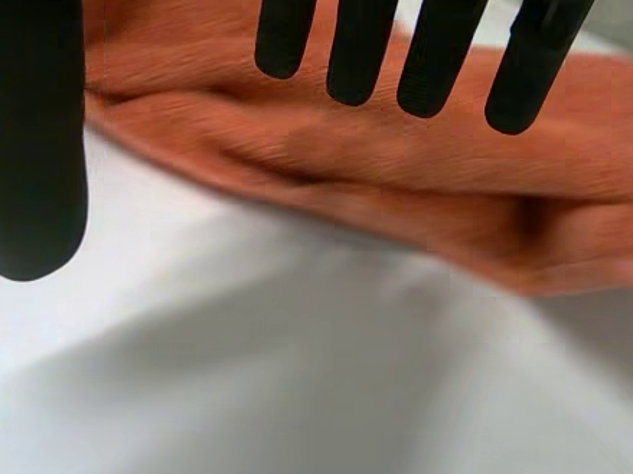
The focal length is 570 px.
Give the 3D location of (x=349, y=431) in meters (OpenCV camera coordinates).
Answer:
(0.009, 0.054, 0.158)

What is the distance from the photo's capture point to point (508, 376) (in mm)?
186

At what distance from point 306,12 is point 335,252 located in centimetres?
9.1

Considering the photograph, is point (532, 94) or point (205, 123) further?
point (205, 123)

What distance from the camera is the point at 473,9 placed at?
0.125m

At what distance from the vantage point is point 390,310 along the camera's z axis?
0.193 m

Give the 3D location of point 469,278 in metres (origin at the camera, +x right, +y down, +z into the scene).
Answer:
(0.056, 0.015, 0.215)

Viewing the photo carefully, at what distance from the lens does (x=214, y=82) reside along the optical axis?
0.751 feet

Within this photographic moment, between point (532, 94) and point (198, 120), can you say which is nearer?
point (532, 94)

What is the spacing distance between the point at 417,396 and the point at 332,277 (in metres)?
0.049

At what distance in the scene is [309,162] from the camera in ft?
0.703

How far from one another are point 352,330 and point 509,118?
81 millimetres

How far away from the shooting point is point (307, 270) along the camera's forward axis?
19.7 cm

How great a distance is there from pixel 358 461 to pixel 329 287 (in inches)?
2.33

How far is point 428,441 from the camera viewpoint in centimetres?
16.2

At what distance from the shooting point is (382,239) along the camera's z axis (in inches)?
8.55

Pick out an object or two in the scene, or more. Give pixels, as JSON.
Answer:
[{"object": "towel", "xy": [577, 170]}]
